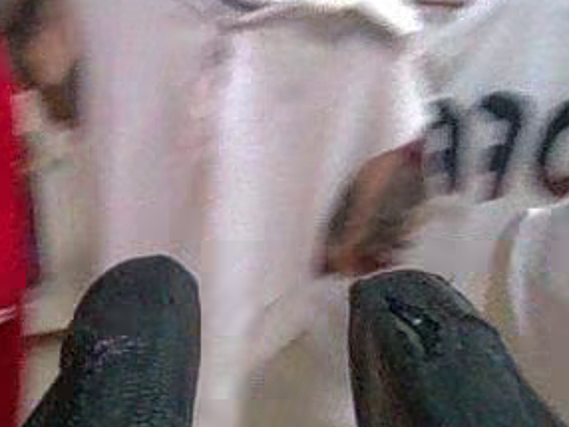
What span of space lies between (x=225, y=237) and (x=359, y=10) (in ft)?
0.713

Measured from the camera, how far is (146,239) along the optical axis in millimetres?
733

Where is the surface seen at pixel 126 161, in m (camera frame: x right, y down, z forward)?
(-0.142, -0.045, 0.713)

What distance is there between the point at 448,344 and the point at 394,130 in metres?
0.538

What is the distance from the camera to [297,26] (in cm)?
60.6

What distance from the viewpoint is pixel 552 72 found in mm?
709

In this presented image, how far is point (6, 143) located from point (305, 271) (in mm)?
295

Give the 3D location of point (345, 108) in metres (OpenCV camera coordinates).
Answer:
(0.044, -0.078, 0.616)

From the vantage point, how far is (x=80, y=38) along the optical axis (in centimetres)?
69.6

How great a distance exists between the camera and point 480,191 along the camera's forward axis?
2.476 feet

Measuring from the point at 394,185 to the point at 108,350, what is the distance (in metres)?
0.564

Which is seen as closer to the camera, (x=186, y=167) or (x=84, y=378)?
(x=84, y=378)

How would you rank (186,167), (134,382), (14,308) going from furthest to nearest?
(186,167), (14,308), (134,382)

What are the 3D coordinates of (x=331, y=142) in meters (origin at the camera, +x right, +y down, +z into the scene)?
(0.035, -0.054, 0.629)

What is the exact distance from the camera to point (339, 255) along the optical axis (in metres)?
0.670

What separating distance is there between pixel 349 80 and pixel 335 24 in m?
0.042

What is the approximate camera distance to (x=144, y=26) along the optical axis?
2.158 feet

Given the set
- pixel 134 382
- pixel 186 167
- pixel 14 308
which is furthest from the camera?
pixel 186 167

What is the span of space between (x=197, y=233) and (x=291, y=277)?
0.295 ft

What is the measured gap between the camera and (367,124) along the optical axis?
24.16 inches

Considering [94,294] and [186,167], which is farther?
[186,167]

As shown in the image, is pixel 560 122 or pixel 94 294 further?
pixel 560 122

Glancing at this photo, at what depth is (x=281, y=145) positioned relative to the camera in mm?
650
